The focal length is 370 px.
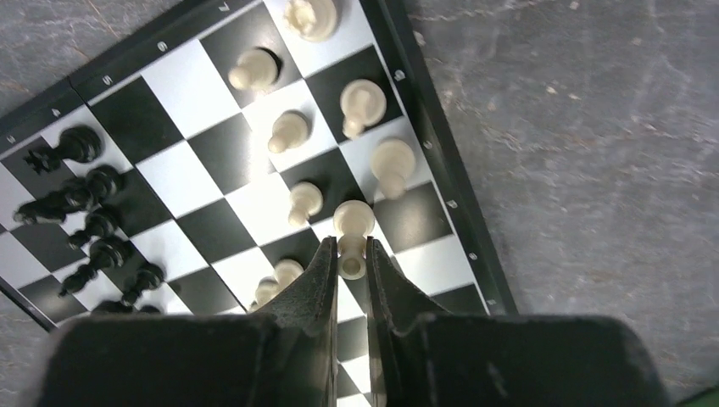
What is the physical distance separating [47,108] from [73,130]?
1.6 cm

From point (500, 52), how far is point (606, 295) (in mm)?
152

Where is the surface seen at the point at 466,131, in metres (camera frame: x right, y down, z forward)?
(0.051, -0.034, 0.171)

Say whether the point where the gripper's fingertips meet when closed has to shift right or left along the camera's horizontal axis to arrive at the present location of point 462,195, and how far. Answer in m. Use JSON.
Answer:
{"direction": "right", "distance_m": 0.050}

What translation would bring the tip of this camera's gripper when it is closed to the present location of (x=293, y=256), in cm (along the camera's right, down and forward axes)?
(-3.2, 1.0, 4.3)

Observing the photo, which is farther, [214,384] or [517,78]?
[517,78]

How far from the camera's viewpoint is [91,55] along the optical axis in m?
0.169

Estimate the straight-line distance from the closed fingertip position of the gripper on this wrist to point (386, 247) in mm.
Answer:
39

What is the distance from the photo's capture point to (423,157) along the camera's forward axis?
0.161 m

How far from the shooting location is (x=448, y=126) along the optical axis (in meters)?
0.159

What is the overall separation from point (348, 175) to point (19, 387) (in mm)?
346

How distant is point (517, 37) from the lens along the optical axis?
151 millimetres

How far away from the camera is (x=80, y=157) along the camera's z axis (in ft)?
0.542

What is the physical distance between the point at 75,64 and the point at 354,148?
0.139m

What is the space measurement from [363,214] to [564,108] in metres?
0.102

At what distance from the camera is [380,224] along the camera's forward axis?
17.9 cm

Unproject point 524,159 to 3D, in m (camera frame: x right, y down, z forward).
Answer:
(0.080, -0.021, 0.175)

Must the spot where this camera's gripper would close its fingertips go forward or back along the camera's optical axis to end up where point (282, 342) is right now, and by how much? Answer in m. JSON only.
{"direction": "back", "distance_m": 0.114}

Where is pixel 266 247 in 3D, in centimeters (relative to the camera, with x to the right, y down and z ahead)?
(-4.8, 2.2, 19.1)

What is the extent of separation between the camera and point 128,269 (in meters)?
0.206

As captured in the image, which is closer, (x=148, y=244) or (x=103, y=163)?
(x=103, y=163)

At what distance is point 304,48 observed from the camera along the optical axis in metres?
0.144

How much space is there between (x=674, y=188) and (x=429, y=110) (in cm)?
12.9

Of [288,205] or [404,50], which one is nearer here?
[404,50]

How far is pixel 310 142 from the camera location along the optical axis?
0.162 m

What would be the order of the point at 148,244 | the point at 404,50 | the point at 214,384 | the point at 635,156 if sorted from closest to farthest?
the point at 214,384 < the point at 404,50 < the point at 635,156 < the point at 148,244

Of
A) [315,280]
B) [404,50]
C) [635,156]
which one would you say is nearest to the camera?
[315,280]
